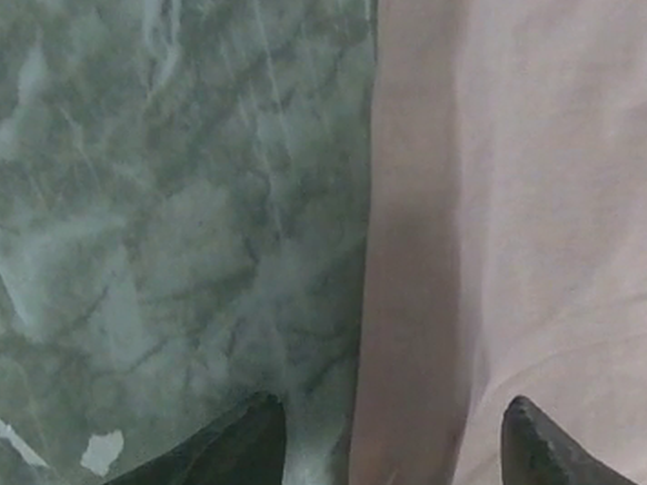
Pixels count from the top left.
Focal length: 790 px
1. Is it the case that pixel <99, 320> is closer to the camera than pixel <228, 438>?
no
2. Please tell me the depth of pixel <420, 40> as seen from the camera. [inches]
6
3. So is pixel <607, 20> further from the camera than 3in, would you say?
yes
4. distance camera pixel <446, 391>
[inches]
6
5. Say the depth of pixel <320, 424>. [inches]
6
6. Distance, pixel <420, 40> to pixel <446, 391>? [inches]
3
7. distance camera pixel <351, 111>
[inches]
6
